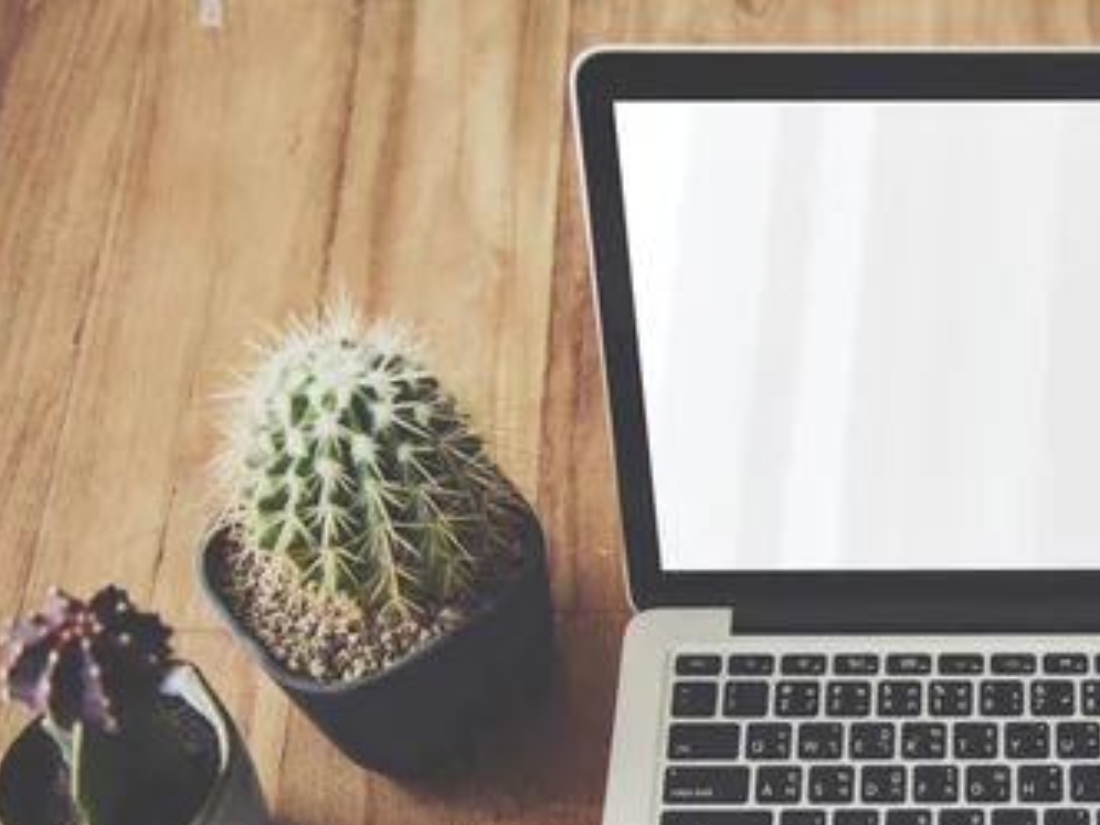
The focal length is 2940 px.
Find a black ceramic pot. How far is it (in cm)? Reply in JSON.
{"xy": [429, 677], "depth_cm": 100.2}
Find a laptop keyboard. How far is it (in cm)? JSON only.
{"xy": [1038, 776], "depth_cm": 103.0}
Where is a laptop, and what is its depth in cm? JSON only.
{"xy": [1038, 607], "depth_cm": 105.4}
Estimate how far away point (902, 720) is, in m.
1.040
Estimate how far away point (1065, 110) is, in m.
0.977
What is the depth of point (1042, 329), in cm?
101.4
